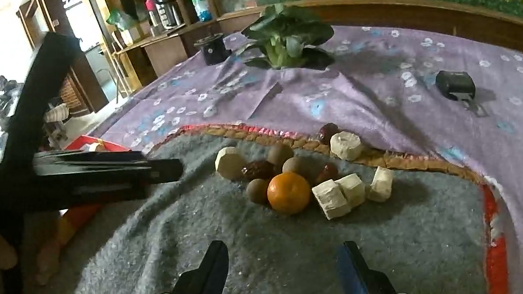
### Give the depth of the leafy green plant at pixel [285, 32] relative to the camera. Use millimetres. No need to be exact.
387 millimetres

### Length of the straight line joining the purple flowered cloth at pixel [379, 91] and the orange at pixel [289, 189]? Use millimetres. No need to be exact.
220 millimetres

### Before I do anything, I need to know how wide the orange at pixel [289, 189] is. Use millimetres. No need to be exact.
34 millimetres

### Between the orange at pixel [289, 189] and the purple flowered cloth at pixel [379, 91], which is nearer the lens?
The orange

